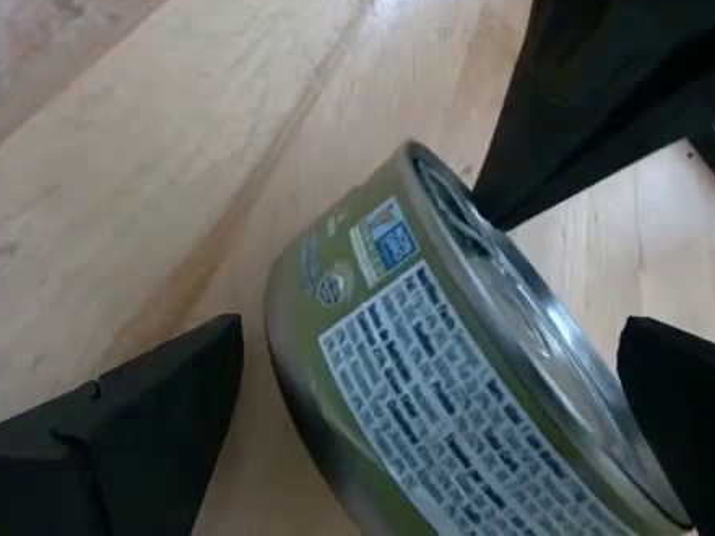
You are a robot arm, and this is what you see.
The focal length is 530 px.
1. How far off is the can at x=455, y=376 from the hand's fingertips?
2.7 centimetres
